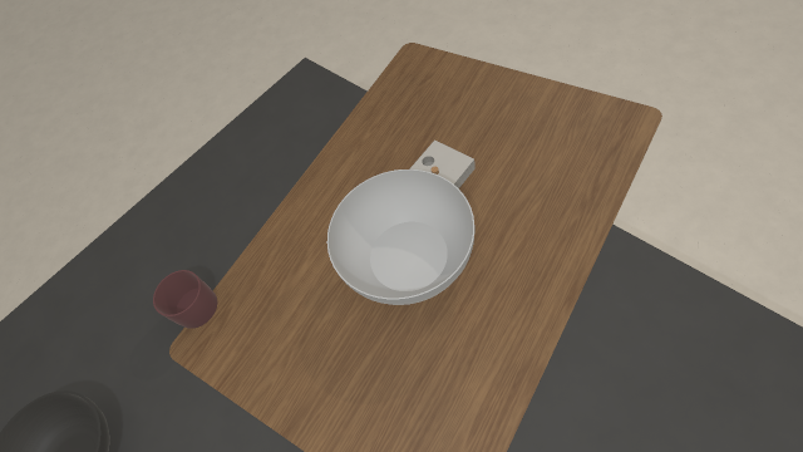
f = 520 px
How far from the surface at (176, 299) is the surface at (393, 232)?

32 cm

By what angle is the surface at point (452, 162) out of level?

0 deg

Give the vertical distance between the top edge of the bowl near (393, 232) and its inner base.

7 cm

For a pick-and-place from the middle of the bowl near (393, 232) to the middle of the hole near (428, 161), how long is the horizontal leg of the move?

15 cm

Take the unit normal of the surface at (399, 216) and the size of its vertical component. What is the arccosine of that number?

40 deg

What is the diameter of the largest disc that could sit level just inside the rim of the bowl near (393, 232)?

18 cm

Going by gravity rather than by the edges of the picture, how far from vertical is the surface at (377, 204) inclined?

32 deg

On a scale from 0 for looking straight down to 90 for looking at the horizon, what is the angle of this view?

32 deg

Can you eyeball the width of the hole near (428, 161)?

2 cm

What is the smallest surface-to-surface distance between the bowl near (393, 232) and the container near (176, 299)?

18 cm

